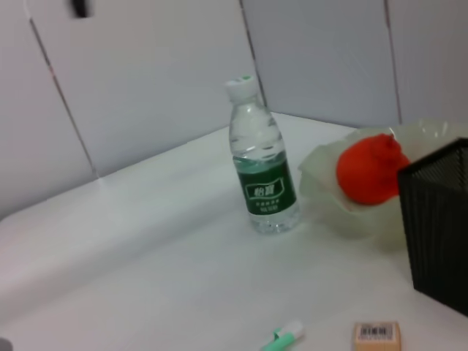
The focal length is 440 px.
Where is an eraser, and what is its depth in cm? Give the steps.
Location: (373, 336)
Opposite edges: (354, 336), (400, 336)
Span in the image = 400 − 354 = 46 px
Physical span ≈ 3.2 cm
Depth = focal length × physical span ÷ span in the image = 440 × 3.2 ÷ 46 = 30.6 cm
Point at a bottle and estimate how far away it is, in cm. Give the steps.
Location: (256, 139)
Opposite edges: (241, 77), (277, 232)
Span in the image = √((277 − 241)² + (232 − 77)²) = 159 px
Physical span ≈ 17.7 cm
Depth = focal length × physical span ÷ span in the image = 440 × 17.7 ÷ 159 = 49.0 cm
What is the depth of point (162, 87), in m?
0.925
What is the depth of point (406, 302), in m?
0.360
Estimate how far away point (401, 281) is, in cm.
38.4
